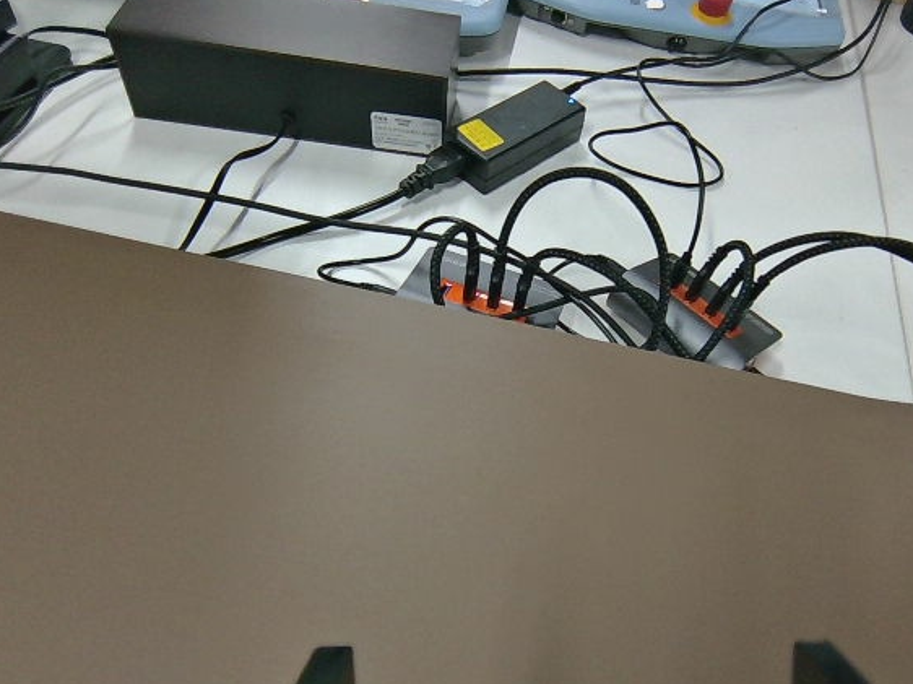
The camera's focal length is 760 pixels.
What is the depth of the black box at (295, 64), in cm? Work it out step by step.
Actual size ≈ 21.7 cm
Edges: (111, 39), (453, 86)
Size in pixels = √((453 - 111)² + (86 - 39)²) = 345 px
Depth = focal length × actual size / size in pixels = 760 × 21.7 / 345 = 47.8 cm
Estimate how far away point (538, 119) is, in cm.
53.9
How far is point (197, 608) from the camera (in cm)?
27.6
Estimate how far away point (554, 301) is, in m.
0.433
